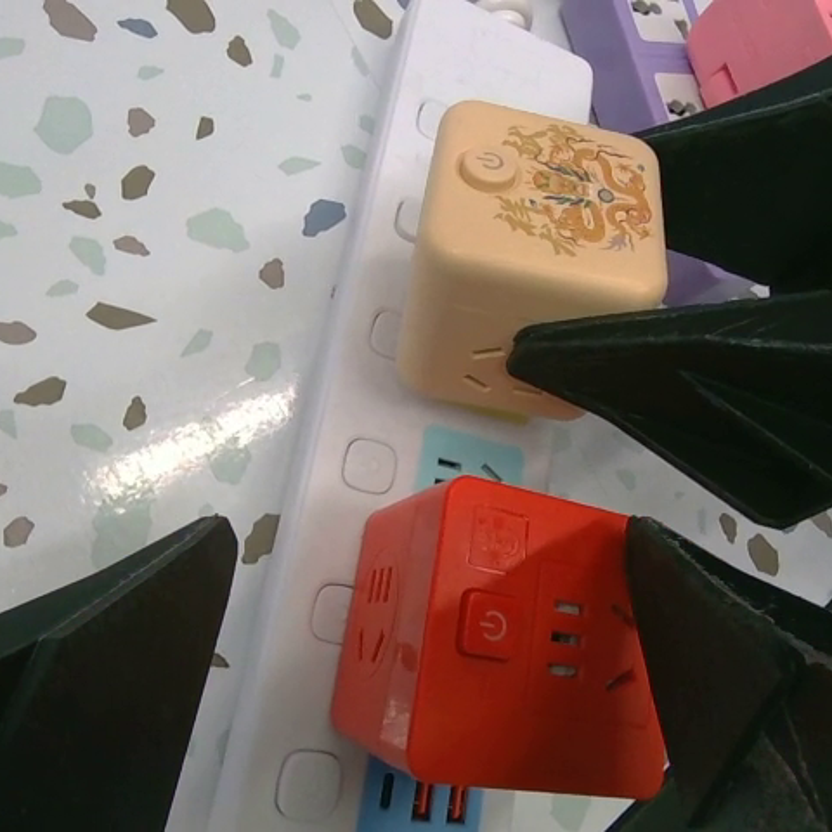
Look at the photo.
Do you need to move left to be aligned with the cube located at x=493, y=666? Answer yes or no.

no

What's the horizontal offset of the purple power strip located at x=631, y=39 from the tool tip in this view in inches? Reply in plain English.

To line the gripper up with the purple power strip located at x=631, y=39, it needs to move 3.2 inches to the right.

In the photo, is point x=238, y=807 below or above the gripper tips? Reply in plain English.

Point x=238, y=807 appears below the gripper tips in the photo.

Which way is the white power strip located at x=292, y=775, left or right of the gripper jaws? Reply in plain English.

The white power strip located at x=292, y=775 is positioned to the gripper's left.

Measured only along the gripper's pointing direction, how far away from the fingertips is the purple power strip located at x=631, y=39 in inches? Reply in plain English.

Along the gripper's pointing direction, the purple power strip located at x=631, y=39 lies ahead of the fingertips by 9.0 inches.

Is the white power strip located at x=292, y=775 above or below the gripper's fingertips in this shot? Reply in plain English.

The white power strip located at x=292, y=775 appears below the gripper's fingertips in the shot.

